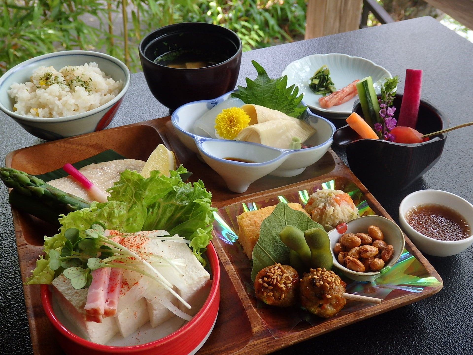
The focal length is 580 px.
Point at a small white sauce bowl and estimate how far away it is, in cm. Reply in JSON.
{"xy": [295, 155], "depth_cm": 47.4}
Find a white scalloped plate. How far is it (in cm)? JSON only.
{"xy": [337, 76], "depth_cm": 66.0}
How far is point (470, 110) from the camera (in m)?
0.60
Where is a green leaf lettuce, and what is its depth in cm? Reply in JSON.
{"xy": [141, 214], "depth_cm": 40.3}
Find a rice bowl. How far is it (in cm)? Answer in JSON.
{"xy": [64, 91], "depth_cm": 52.0}
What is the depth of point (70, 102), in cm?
51.1
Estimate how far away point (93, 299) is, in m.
0.35
